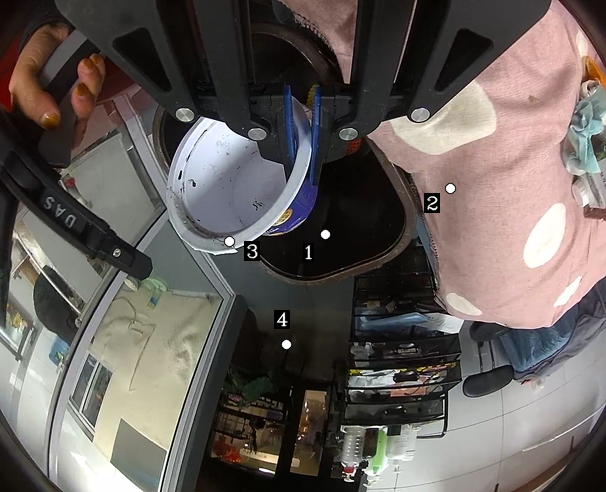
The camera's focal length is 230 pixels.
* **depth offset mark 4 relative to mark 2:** 219.6 cm
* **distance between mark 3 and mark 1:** 25.8 cm
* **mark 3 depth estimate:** 10.7 cm
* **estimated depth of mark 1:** 35.5 cm
